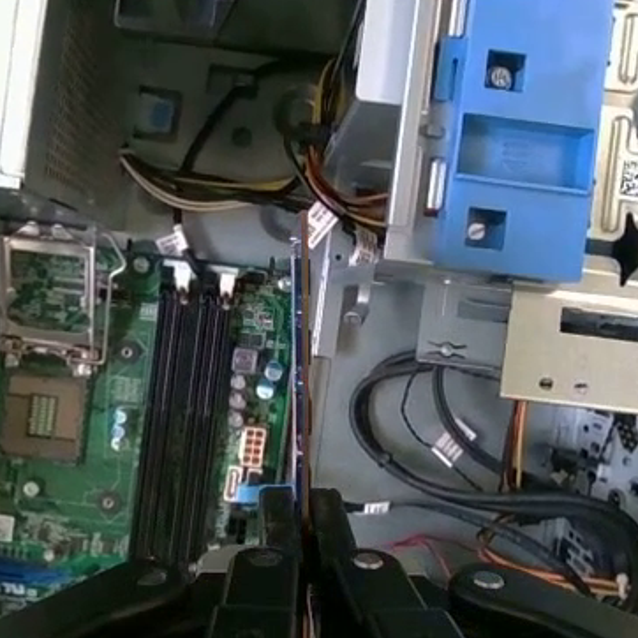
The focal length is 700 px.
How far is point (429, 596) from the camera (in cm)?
10.6
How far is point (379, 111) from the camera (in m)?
0.21
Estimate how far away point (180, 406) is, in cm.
33.7
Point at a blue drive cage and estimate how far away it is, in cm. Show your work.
Pixel: (520, 80)
Opposite edges: (448, 116), (597, 134)
Apparent span = sqrt((597 - 448)**2 + (134 - 116)**2) = 150 px
Actual span ~ 4.1 cm
Depth = focal length * actual span / apparent span = 700 * 4.1 / 150 = 19.1 cm
